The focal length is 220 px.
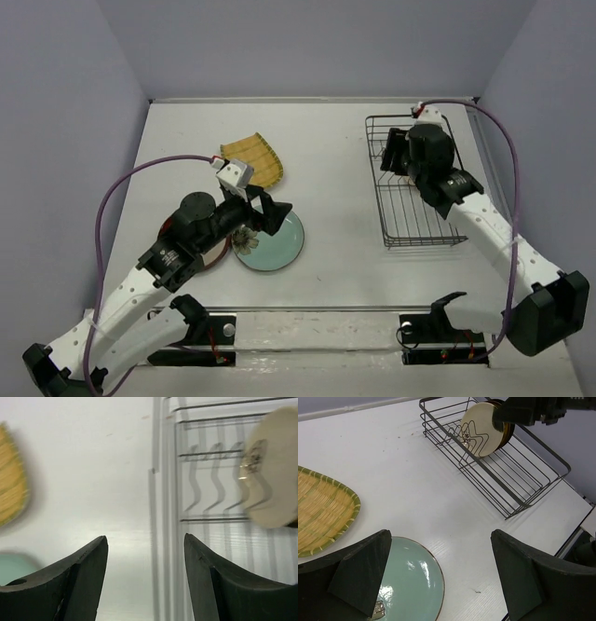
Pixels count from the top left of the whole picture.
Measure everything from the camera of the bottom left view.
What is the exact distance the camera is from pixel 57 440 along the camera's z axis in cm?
44.2

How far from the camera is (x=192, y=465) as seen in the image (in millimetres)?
384

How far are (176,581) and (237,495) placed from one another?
0.561 feet

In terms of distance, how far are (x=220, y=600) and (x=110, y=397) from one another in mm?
462

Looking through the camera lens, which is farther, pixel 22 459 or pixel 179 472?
pixel 22 459

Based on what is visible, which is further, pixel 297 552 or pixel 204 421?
pixel 204 421

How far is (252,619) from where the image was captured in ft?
0.175

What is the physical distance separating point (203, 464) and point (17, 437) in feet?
1.256

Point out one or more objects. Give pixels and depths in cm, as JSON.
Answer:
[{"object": "cream plate", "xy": [280, 465], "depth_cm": 25.6}]

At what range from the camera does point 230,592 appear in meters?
0.061

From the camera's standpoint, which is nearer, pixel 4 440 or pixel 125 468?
pixel 125 468

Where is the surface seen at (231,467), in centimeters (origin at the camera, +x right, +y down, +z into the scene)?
(14.0, -7.0, 37.1)

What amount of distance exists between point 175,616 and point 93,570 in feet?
0.877

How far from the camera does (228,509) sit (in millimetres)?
357

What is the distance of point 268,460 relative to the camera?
271 mm

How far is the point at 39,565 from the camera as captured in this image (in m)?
0.393

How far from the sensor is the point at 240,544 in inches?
13.47

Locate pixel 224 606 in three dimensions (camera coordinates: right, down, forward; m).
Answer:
(0.023, 0.030, 0.066)
